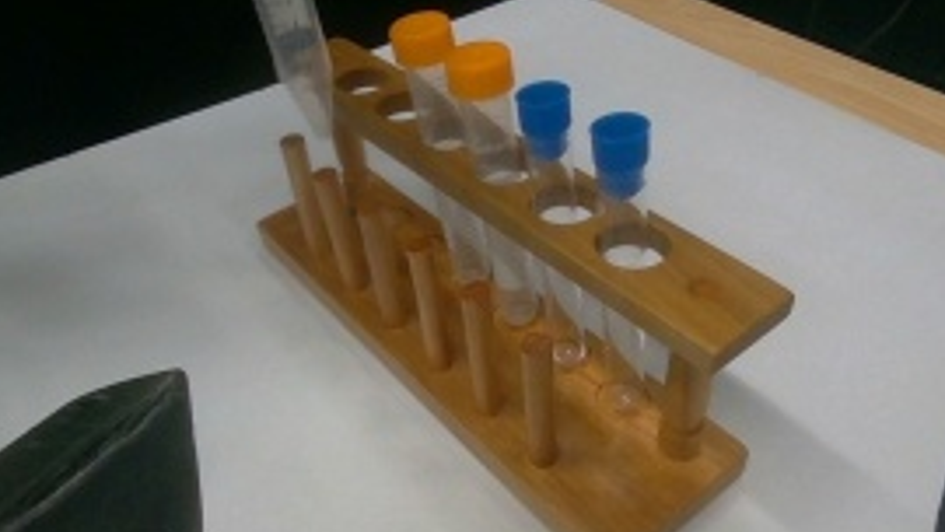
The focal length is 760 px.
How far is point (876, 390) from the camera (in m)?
0.293
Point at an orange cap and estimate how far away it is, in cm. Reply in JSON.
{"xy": [481, 78], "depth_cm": 23.0}
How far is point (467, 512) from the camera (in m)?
0.267
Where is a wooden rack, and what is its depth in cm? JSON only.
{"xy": [610, 470], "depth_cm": 25.7}
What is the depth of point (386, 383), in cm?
31.2
